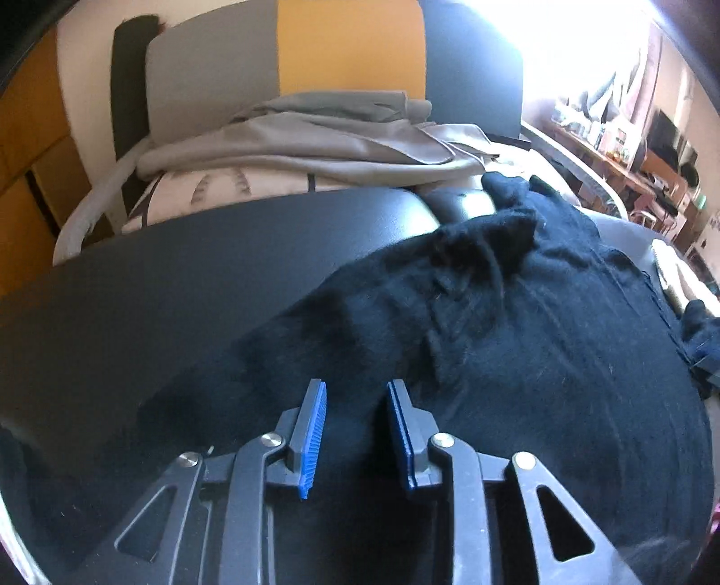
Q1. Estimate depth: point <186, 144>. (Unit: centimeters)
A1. 44.1 cm, roughly.

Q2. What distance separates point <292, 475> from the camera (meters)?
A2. Roughly 0.066 m.

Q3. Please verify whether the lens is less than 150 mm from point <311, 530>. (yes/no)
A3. Yes.

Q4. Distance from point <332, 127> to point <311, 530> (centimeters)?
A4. Somewhere around 60.6 cm.

